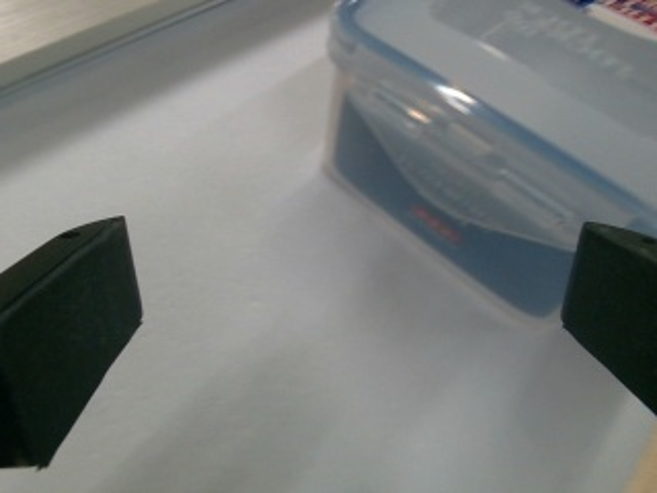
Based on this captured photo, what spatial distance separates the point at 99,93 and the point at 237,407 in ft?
0.503

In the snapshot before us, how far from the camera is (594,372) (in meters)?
0.157

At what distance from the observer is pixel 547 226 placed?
4.95 inches

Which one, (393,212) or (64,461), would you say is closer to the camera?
(64,461)

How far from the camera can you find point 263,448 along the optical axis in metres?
0.129

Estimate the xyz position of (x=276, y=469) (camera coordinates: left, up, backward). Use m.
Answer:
(0.015, -0.064, -0.127)

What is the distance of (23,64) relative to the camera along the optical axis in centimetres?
18.6

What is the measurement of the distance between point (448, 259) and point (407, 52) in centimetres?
8.0

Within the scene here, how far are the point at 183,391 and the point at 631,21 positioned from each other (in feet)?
0.627

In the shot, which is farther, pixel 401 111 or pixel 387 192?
pixel 387 192

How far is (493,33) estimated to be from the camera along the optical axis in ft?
0.456

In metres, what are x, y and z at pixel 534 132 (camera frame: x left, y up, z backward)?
(-0.053, 0.030, -0.116)

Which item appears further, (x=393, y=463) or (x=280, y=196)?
(x=280, y=196)

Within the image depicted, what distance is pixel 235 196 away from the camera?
0.177m

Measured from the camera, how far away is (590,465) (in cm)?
13.9

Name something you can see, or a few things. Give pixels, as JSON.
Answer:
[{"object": "box", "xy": [543, 132]}]

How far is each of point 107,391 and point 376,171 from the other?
116mm

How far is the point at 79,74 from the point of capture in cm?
20.2
